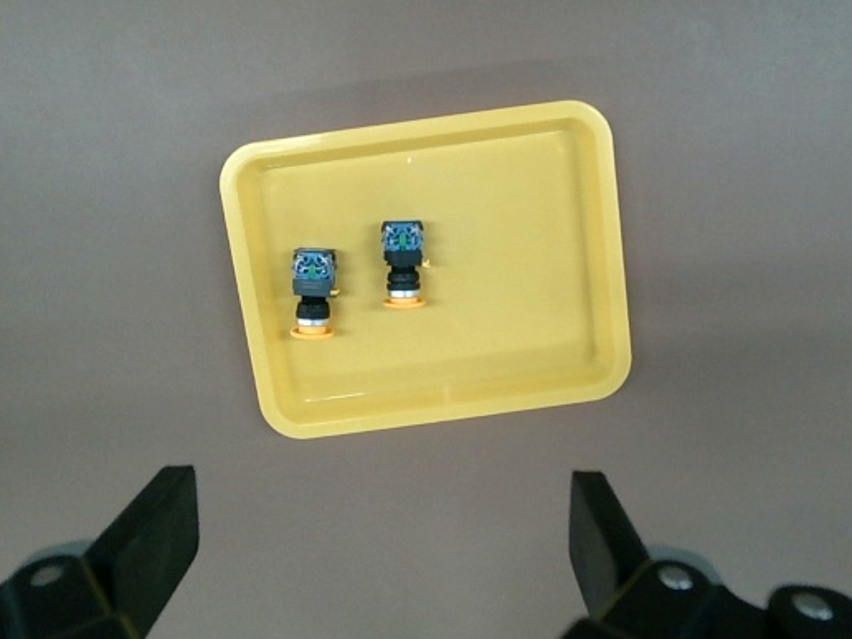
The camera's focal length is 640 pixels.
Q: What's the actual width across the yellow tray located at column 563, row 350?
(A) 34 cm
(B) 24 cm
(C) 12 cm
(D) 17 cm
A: (A)
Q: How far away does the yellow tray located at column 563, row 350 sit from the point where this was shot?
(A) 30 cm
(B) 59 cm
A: (B)
